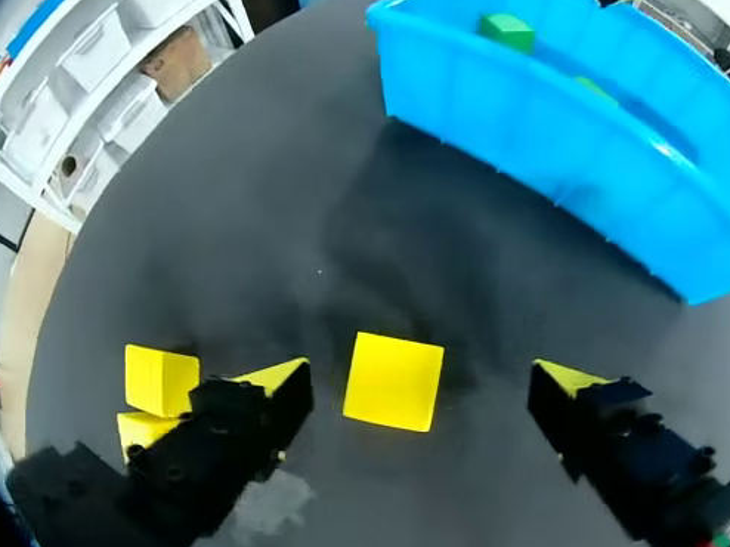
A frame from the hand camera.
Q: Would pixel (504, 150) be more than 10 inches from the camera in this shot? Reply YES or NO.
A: NO
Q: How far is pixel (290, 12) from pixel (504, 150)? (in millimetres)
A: About 1680 millimetres
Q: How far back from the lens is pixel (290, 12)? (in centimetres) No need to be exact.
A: About 114 centimetres
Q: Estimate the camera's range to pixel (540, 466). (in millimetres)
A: About 105 millimetres
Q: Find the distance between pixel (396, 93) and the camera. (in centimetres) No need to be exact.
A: About 14 centimetres
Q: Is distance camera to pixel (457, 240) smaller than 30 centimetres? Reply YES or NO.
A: YES
